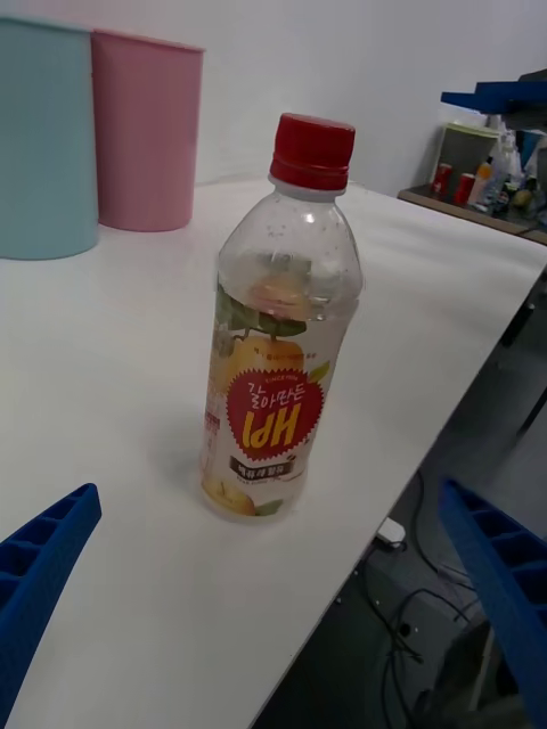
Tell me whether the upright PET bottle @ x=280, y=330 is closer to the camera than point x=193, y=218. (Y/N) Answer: Y
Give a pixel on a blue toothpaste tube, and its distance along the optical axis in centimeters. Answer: This image doesn't seem to have a blue toothpaste tube in it.
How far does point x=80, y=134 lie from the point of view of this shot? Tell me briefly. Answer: About 46.7 centimeters from the camera.
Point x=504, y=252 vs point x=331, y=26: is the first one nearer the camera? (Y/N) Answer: Y
